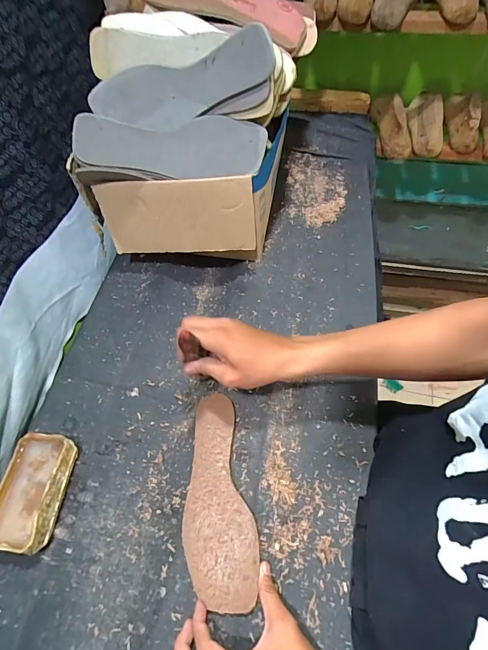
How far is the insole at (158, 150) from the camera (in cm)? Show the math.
Edges: (72, 145), (265, 149)
Physical span ≈ 26.3 cm
Span in the image = √((265 - 72)² + (149 - 145)²) = 193 px
Focal length ≈ 370 px
Distance from the camera = focal length × physical span / span in the image = 370 × 26.3 / 193 = 50.4 cm
